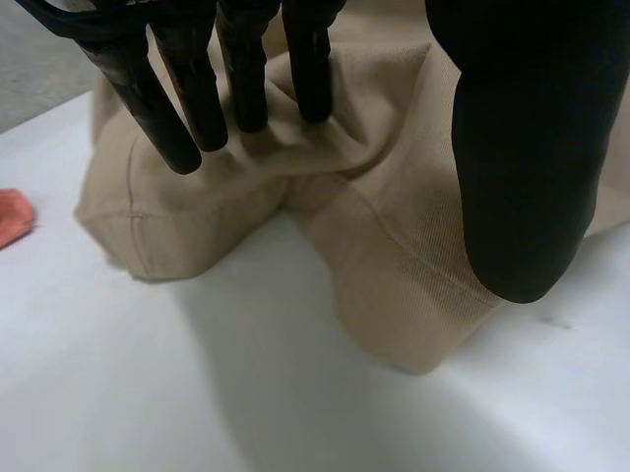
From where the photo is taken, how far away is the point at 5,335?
0.21m

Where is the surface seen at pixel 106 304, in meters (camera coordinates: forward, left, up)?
(0.209, 0.114, -0.035)

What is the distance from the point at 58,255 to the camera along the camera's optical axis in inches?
9.61

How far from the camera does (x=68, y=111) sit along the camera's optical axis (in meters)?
0.53

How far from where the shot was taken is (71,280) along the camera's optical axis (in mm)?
226

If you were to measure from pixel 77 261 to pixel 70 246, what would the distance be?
1.9 centimetres

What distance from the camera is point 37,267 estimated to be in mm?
239

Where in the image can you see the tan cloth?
(394, 247)

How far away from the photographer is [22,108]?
1.832ft

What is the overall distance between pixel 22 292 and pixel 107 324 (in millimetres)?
72

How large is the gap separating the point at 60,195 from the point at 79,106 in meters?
0.30

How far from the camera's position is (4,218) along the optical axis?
0.28 metres

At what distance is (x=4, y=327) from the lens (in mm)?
210

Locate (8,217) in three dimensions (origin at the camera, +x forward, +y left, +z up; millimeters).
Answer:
(280, 225, 16)
